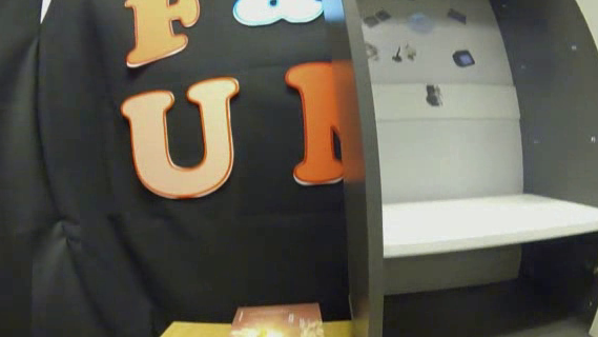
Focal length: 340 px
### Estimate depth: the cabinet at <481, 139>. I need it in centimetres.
About 58.7 centimetres.

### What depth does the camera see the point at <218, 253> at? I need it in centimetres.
About 82.8 centimetres.

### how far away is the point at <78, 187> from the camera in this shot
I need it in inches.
About 33.2 inches.

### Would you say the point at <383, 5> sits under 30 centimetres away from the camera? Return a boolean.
False

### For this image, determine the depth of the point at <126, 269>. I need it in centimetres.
About 87.4 centimetres.

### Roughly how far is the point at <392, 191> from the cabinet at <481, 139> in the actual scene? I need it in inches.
About 8.5 inches.

